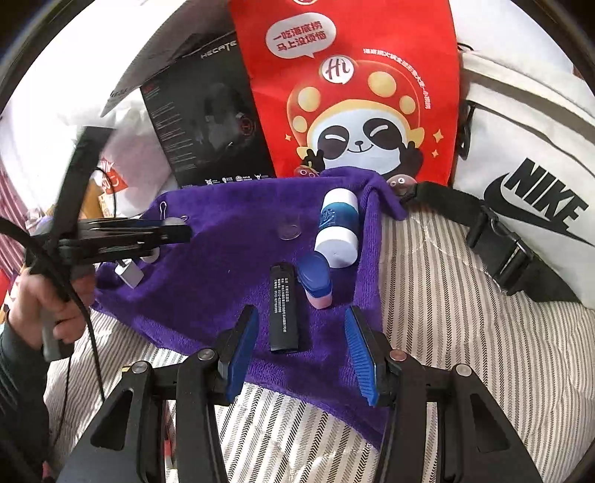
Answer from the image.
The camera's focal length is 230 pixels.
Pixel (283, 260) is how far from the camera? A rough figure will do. 21 cm
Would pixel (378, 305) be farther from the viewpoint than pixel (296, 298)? nope
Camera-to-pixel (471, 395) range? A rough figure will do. 5 cm
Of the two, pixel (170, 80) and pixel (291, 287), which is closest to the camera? pixel (291, 287)
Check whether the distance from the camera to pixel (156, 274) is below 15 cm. nope
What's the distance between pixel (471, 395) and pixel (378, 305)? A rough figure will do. 9 cm
